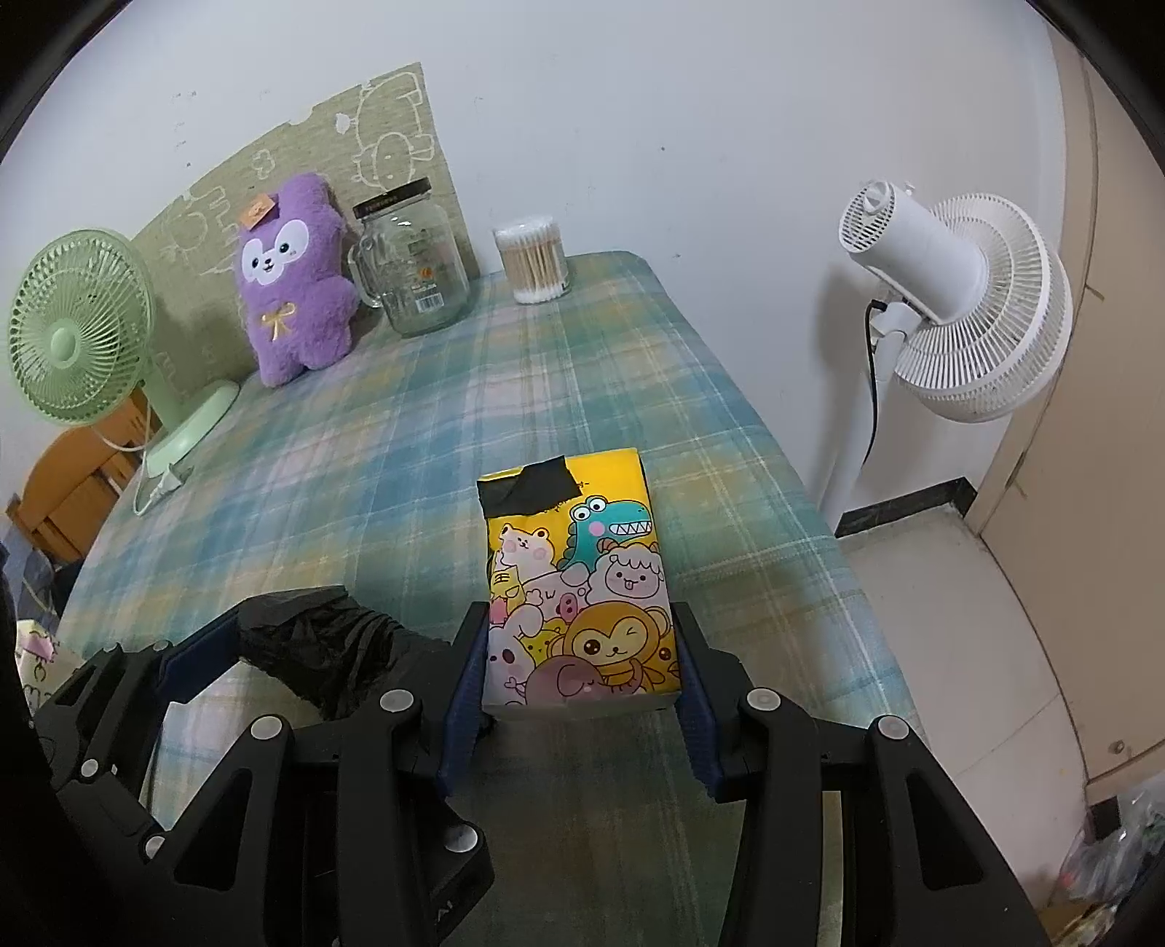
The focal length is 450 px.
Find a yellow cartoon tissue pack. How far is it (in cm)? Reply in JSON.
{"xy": [579, 583], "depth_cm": 11.1}
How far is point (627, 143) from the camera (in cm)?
36.0
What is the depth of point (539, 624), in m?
0.107
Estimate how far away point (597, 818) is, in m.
0.109
